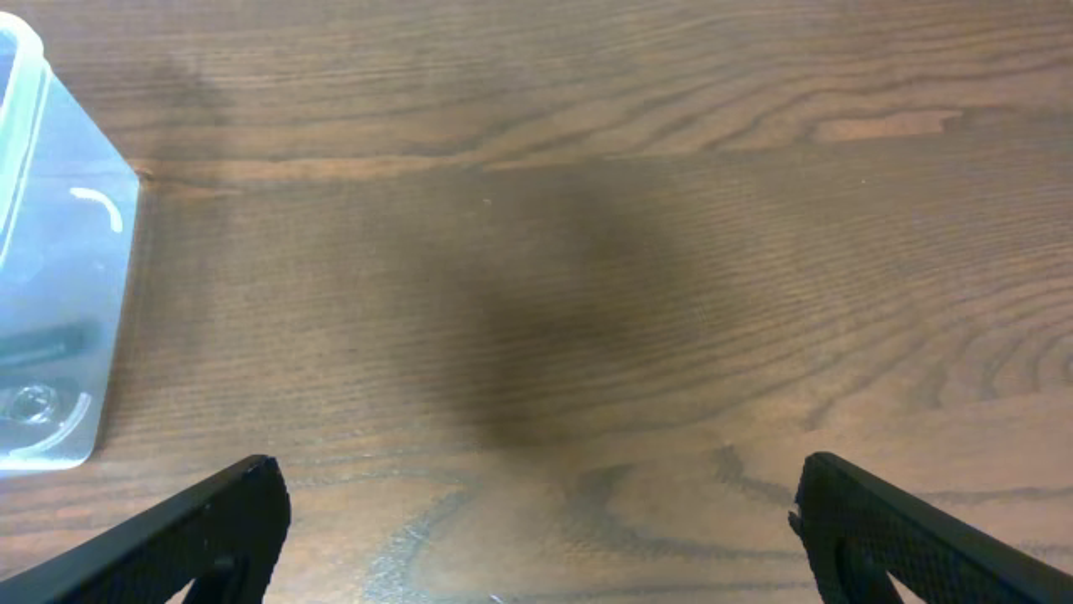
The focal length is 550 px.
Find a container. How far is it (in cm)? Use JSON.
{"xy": [46, 286], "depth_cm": 27.7}
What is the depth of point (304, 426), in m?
0.26
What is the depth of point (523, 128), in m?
0.34
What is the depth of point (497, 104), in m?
0.35
